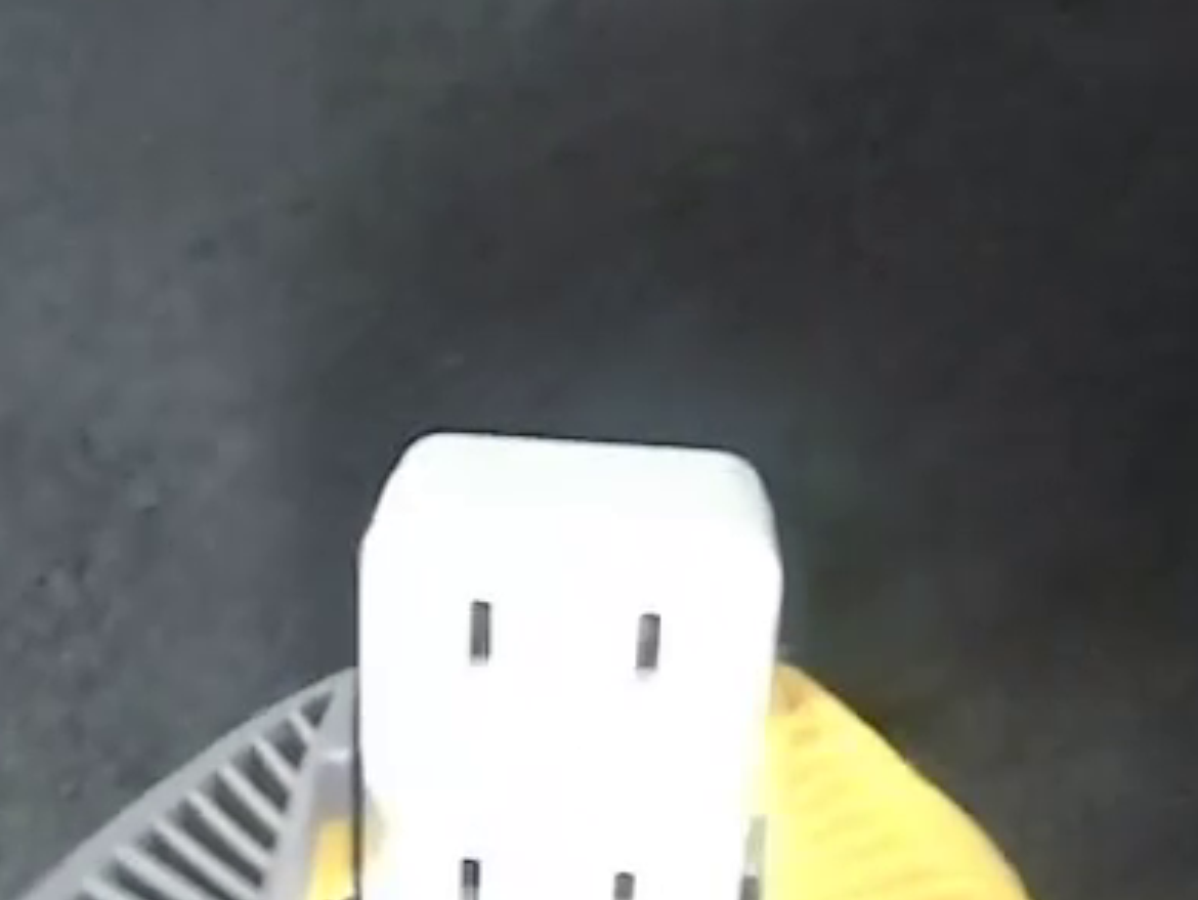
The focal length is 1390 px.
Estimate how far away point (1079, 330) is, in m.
0.104
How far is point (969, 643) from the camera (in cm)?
11.4
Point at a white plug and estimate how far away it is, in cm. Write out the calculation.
Position in the image: (569, 597)
Edges: (360, 750), (755, 777)
Size in the image = sqrt((755 - 360)^2 + (777 - 750)^2) = 396 px
True size: about 3.1 cm
Distance from the camera = focal length * true size / size in the image = 1390 * 3.1 / 396 = 10.9 cm
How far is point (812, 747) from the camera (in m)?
0.110
